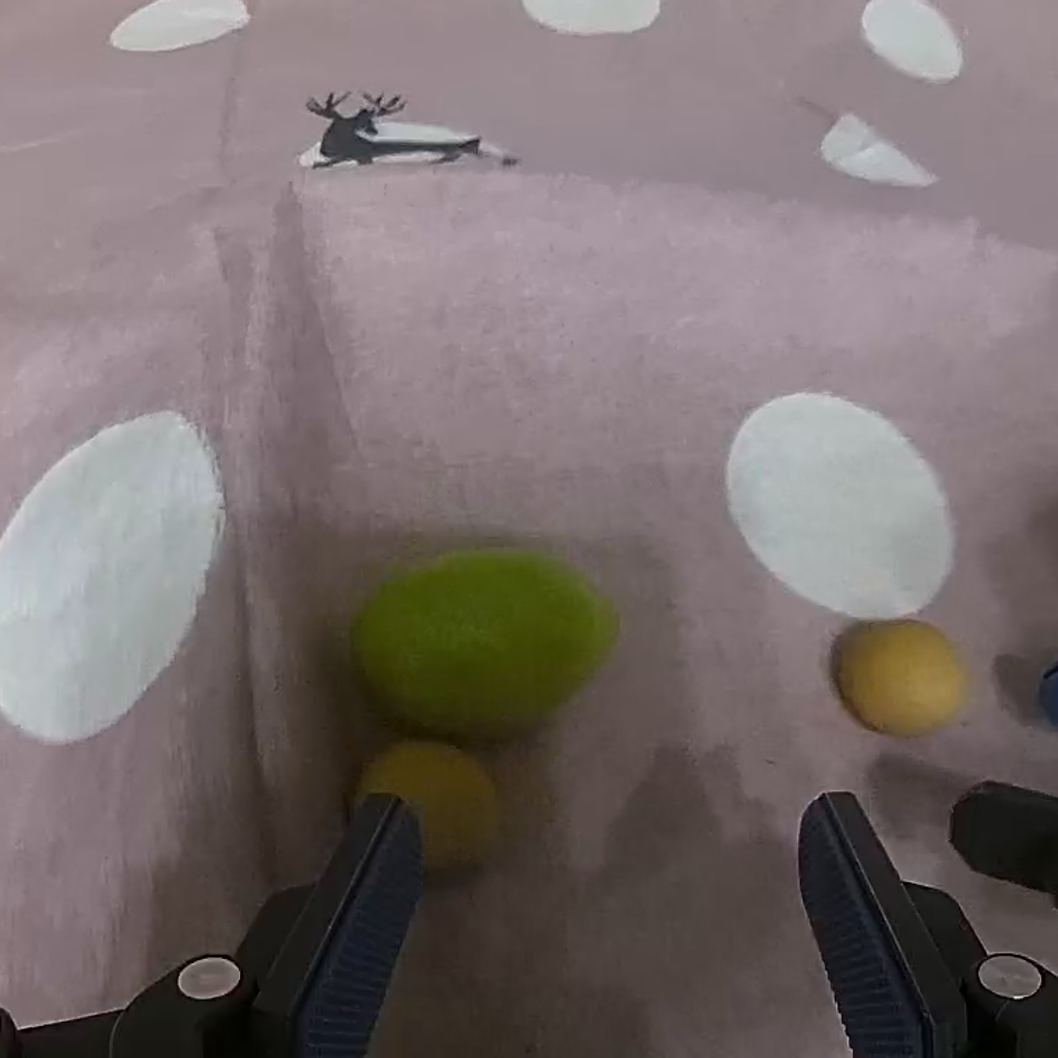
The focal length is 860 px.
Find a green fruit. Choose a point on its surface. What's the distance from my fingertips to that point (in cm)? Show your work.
Where the fingertips would meet: pixel (614, 811), depth ≈ 13.1 cm
Green fruit: pixel (465, 645), depth ≈ 14.5 cm
Ahead = object depth - fingertip depth = 14.5 - 13.1 = 1.4 cm
Right of the fingertips ≈ -2.6 cm
Down from the fingertips ≈ -2.5 cm
Straight-line distance = √(ahead² + right² + down²) = √(1.4² + (-2.6)² + (-2.5)²) = 3.9 cm
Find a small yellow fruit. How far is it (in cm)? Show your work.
Location: (899, 677)
Opposite edges: (900, 620), (900, 736)
Size in pixels = 736 - 620 = 116 px
Actual size ≈ 2.6 cm
Distance = focal length · actual size / size in pixels = 860 · 2.6 / 116 = 19.3 cm
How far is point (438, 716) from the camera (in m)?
0.147
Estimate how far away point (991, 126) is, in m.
0.401
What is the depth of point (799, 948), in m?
0.159
